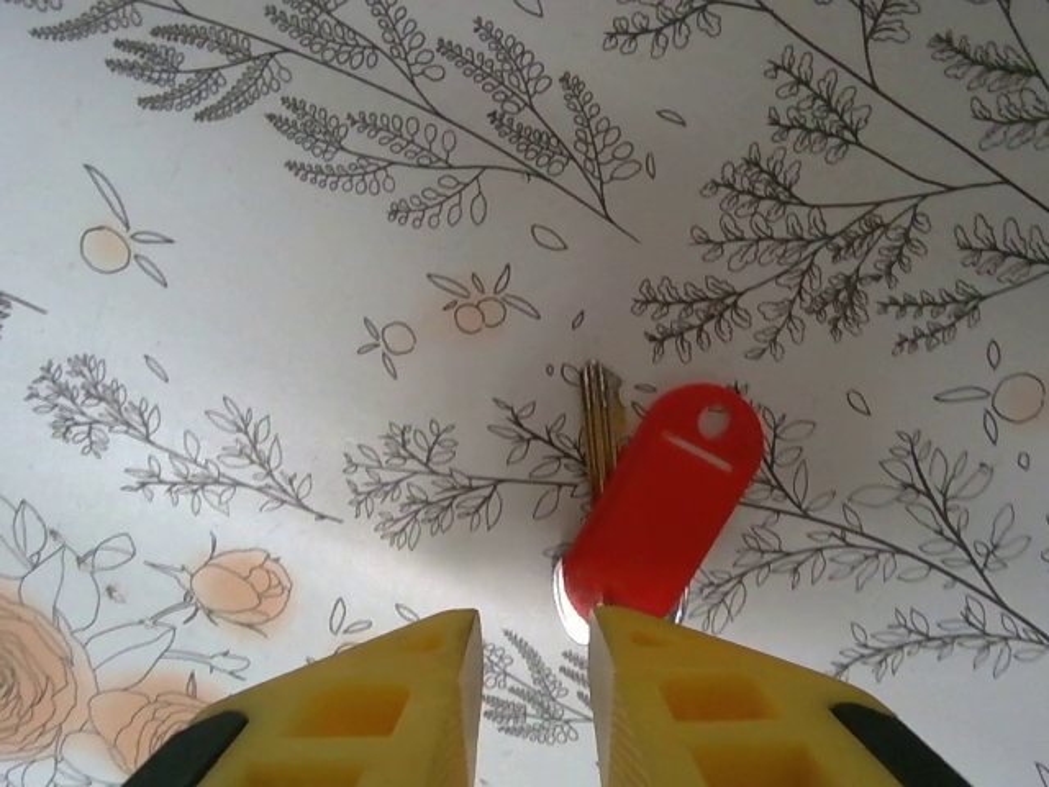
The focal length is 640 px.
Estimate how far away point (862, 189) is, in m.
0.104
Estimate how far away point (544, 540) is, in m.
0.118
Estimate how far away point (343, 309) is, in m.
0.110
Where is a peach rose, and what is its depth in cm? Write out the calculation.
Location: (241, 586)
Opposite edges: (190, 587), (290, 587)
Size in the image = 290 - 190 = 100 px
Real size: about 1.9 cm
Distance = focal length * real size / size in the image = 640 * 1.9 / 100 = 12.2 cm
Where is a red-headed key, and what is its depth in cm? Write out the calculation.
Location: (690, 459)
Opposite edges: (607, 486), (710, 548)
Size in the image = sqrt((710 - 607)^2 + (548 - 486)^2) = 120 px
Real size: about 2.1 cm
Distance = focal length * real size / size in the image = 640 * 2.1 / 120 = 11.2 cm
